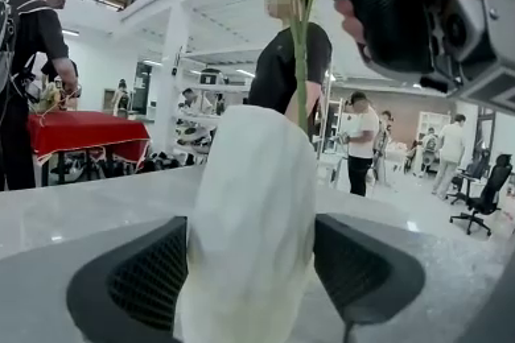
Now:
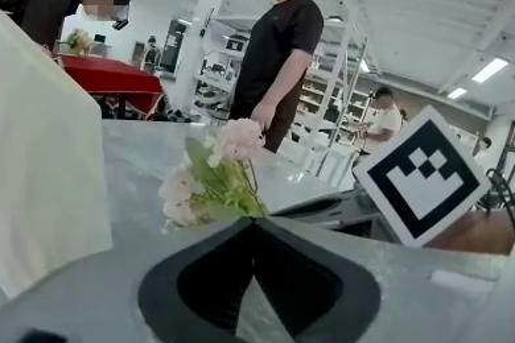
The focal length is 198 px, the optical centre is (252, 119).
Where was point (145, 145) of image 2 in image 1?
[177, 195]
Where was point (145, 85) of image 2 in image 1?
[132, 132]
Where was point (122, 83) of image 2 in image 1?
[108, 135]
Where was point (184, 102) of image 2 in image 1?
[166, 143]
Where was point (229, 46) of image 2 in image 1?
[202, 81]
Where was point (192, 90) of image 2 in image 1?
[172, 129]
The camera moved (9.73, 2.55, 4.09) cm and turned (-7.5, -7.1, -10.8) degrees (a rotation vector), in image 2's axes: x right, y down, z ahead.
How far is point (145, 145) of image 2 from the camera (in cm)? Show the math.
Match in image 1: (177, 195)
Lens distortion: too large to triangulate
Depth ≈ 40.7 cm
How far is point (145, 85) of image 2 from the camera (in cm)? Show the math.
Match in image 1: (132, 132)
Lens distortion: too large to triangulate
Depth ≈ 131.1 cm
